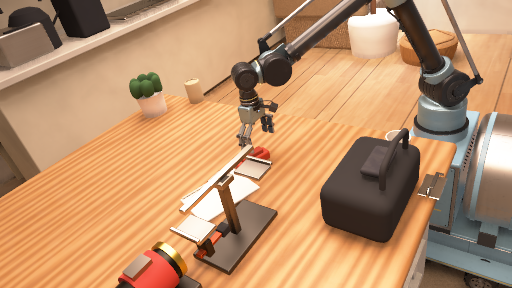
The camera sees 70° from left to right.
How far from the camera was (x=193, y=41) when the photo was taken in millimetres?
3365

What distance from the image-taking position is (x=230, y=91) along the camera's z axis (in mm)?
3661

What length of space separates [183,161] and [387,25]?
2.818 m

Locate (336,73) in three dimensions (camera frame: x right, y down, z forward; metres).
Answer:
(0.779, -0.682, 3.555)

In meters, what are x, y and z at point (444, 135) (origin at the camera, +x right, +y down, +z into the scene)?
(0.716, -0.032, 1.396)

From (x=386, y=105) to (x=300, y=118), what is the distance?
162.8 centimetres

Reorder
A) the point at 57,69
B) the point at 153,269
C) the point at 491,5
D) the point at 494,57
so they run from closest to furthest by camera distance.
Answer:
the point at 153,269 → the point at 57,69 → the point at 494,57 → the point at 491,5

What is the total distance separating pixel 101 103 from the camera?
2.741 meters

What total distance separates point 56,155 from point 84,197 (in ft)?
4.665

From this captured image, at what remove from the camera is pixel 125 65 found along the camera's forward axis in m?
2.844

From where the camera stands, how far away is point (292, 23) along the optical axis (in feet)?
13.676

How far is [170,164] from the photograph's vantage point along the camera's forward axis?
141.7 cm

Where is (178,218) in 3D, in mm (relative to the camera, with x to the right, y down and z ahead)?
(-244, 234, 1155)

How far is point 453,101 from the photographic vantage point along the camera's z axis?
1.347 metres

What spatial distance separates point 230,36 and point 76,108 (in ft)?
5.777

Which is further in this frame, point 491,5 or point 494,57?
point 491,5

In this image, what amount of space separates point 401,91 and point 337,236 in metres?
2.381

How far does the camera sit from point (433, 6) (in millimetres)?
3805

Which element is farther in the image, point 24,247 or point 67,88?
point 67,88

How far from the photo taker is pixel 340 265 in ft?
2.969

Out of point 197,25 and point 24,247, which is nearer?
point 24,247

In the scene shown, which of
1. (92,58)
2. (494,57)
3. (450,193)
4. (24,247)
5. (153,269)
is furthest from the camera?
(494,57)

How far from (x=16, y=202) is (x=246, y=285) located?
1.020 metres
